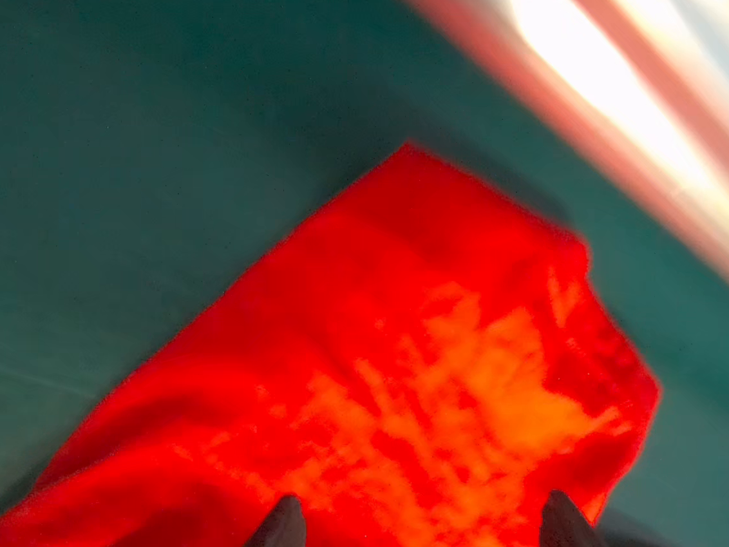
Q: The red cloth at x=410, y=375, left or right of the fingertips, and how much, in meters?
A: 0.003 m left.
